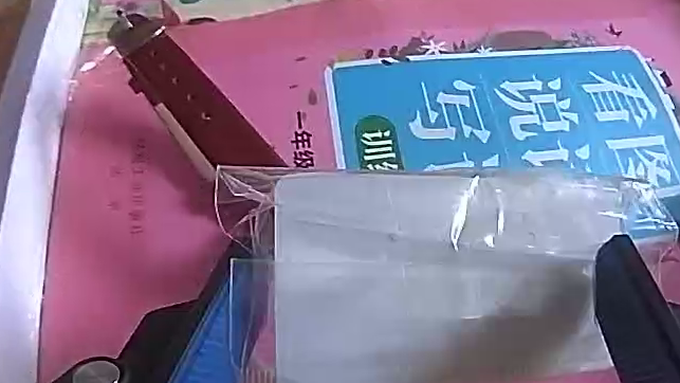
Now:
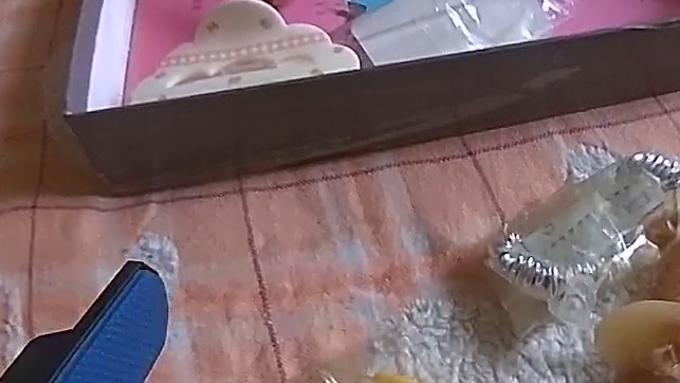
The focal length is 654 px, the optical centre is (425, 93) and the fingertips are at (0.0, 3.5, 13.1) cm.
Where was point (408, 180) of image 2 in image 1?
out of view
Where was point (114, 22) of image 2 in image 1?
[20, 243]
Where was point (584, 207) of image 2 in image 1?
out of view
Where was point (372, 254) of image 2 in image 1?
out of view
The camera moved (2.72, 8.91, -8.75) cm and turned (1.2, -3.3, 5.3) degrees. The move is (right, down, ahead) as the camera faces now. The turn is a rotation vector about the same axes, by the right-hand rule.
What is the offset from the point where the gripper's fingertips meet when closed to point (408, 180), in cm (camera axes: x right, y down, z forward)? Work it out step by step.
Same point in image 1: out of view, so can't triangulate
Depth: about 20.9 cm
Right of the camera = (x - centre x) * depth / focal length = (408 - 425) * 20.9 / 654 = -0.5 cm
Down from the camera = (y - centre y) * depth / focal length = (180 - 93) * 20.9 / 654 = 2.8 cm
From the fingertips = (right, down, depth) - fingertips = (-0.5, 2.8, 20.9) - (0.0, 3.5, 13.1) = (-0.5, -0.7, 7.8) cm
Between the fingers? no
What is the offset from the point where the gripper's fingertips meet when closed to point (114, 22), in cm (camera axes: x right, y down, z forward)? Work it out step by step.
Same point in image 1: (20, 243)
Lens distortion: too large to triangulate
Depth: about 24.2 cm
Right of the camera: about -12.6 cm
Down from the camera: about -2.8 cm
From the fingertips = (right, down, depth) - fingertips = (-12.6, -2.8, 24.2) - (0.0, 3.5, 13.1) = (-12.6, -6.3, 11.1) cm
Between the fingers? no
